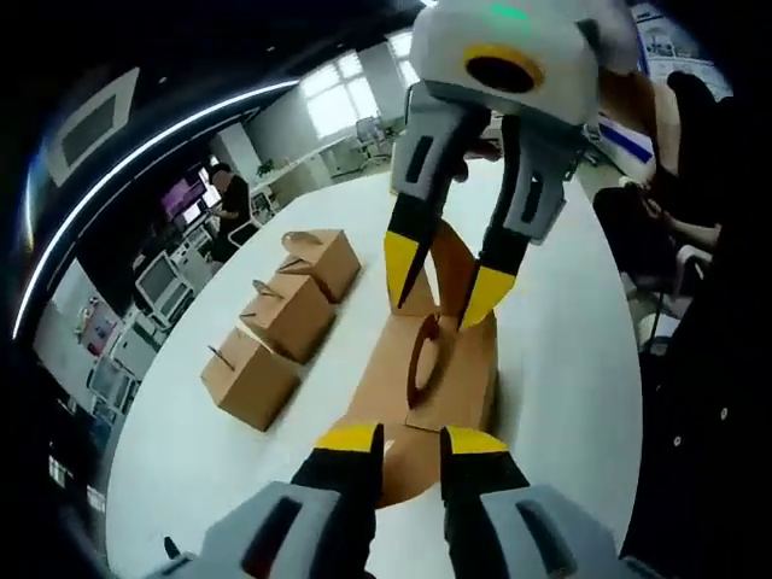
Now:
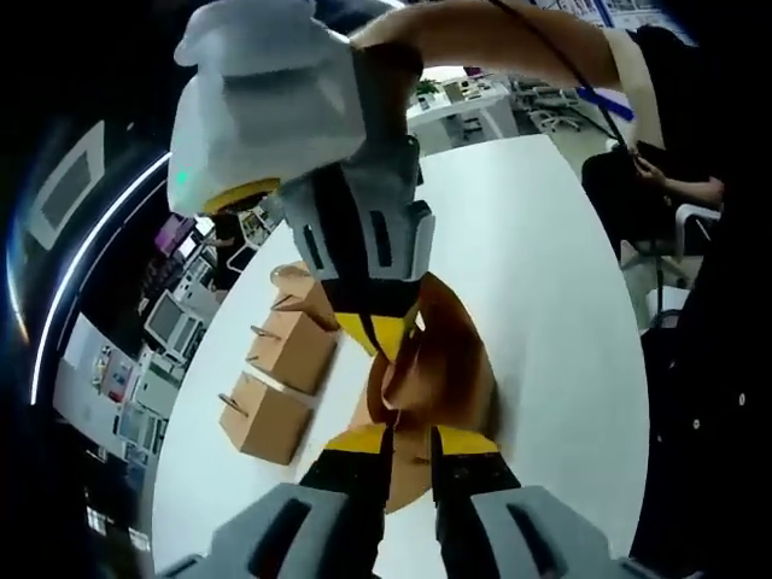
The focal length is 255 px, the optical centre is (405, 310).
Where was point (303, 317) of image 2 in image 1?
[310, 281]
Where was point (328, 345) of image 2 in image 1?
[328, 316]
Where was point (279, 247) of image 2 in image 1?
[286, 224]
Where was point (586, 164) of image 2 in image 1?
[599, 194]
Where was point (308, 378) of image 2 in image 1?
[302, 345]
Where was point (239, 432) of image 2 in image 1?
[221, 386]
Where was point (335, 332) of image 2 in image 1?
[338, 305]
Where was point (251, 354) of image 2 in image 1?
[248, 311]
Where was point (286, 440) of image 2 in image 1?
[267, 405]
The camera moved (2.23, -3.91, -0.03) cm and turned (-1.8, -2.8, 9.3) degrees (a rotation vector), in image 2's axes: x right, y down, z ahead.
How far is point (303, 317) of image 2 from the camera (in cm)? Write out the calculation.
Match in image 1: (310, 281)
Lens distortion: small
Without the rotation = (310, 281) rotated by (1.8, 2.8, -9.3) degrees = (320, 288)
Parallax in y = 288 - 317 = -29 px
Pixels from centre = 288 - 310 = -22 px
Depth = (focal length × move down - pixels from centre × move ahead) / parallax = (255 × (-3.91) - (-22) × (-0.03)) / (-29) = (-997.05 - 0.66) / (-29) = -997.71 / (-29) = 34.4 cm
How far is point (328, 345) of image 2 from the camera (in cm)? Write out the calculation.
Match in image 1: (328, 316)
Lens distortion: small
Without the rotation = (328, 316) rotated by (1.8, 2.8, -9.3) degrees = (343, 319)
Parallax in y = 319 - 345 = -26 px
Pixels from centre = 319 - 310 = 9 px
Depth = (focal length × move down - pixels from centre × move ahead) / parallax = (255 × (-3.91) - 9 × (-0.03)) / (-26) = (-997.05 - (-0.27)) / (-26) = -996.78 / (-26) = 38.3 cm
